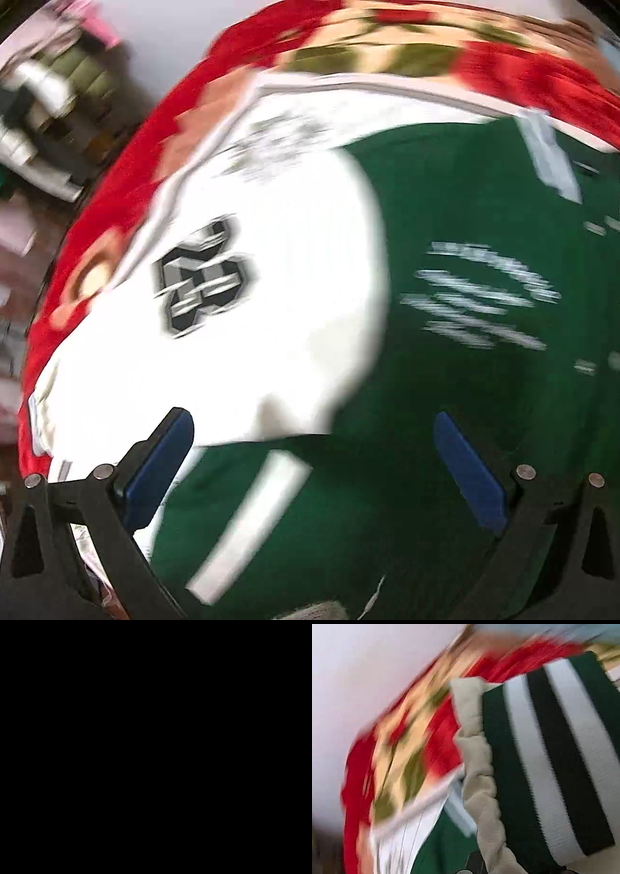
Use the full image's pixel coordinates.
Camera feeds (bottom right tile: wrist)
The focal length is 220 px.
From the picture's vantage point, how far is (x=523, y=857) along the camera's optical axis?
69mm

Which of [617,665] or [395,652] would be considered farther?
[395,652]

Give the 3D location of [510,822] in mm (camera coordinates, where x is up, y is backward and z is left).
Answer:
(-26, -73, -15)

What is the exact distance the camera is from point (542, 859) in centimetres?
6.6

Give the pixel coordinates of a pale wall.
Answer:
(317, 674)

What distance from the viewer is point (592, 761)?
2.45 inches

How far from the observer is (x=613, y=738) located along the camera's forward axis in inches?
2.38

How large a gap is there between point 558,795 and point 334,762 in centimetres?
127.0

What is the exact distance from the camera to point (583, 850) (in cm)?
6.0

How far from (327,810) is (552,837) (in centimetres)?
164.3

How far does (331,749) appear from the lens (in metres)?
1.015

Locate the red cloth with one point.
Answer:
(386, 732)

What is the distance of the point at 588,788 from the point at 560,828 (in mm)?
16

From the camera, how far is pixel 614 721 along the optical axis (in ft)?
0.204

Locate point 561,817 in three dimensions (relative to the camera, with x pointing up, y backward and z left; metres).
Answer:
(-0.022, -0.064, -0.030)

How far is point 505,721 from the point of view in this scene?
86 mm

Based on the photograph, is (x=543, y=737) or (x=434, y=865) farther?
(x=434, y=865)

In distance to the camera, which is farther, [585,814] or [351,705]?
[351,705]

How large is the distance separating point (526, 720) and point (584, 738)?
2.3 centimetres
